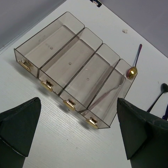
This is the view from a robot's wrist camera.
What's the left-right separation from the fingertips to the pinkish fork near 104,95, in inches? My estimate is 2.9 inches right.
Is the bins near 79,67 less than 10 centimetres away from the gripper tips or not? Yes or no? no
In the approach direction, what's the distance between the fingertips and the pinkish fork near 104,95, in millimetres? Estimated 183 millimetres.
